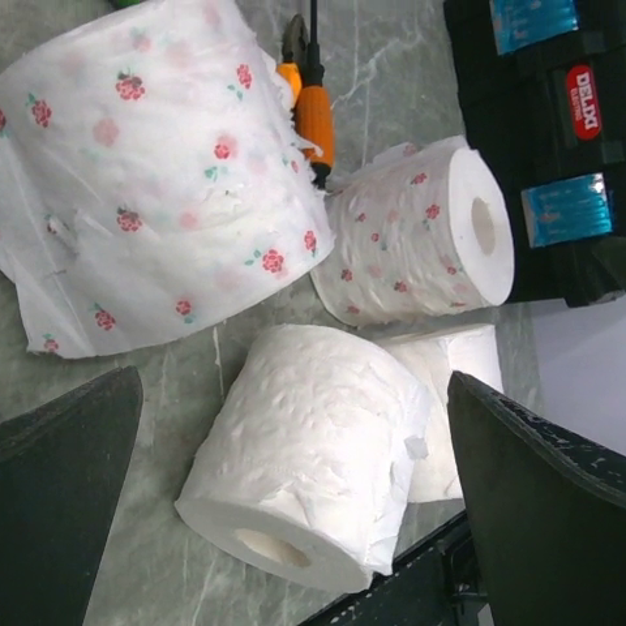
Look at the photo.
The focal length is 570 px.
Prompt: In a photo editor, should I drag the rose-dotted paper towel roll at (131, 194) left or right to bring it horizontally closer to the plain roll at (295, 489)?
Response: right

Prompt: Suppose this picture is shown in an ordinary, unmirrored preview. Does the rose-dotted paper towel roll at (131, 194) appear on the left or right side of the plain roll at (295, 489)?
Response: left

